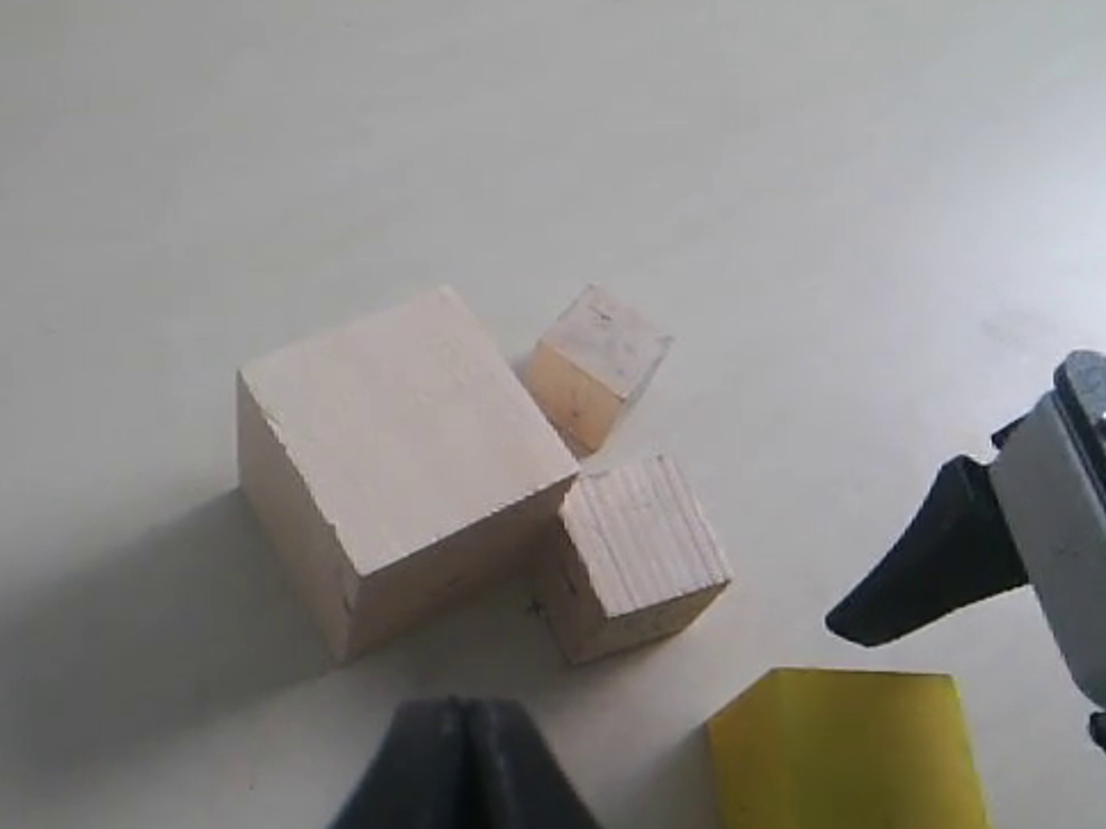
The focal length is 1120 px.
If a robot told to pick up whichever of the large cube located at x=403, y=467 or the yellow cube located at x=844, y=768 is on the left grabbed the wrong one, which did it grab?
the yellow cube
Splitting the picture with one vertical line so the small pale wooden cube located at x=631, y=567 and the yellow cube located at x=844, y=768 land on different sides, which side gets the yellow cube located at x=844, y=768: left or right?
right
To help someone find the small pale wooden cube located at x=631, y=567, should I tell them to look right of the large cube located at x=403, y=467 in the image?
yes
